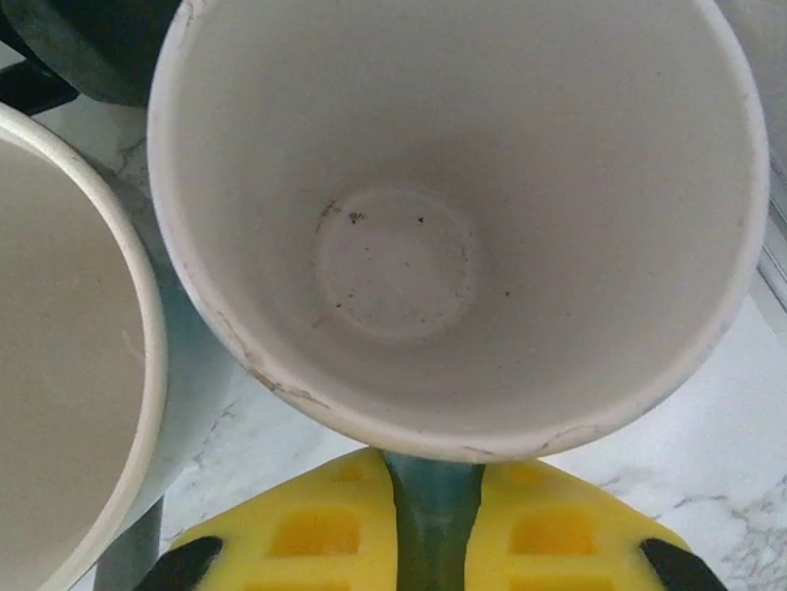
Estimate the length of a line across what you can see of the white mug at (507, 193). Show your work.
Physical span ≈ 7.3 cm
Edges: (154, 193), (766, 193)
Span in the image = 766 - 154 = 612 px
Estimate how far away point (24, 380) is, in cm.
15.4
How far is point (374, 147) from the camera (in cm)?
12.6
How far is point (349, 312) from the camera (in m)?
0.142
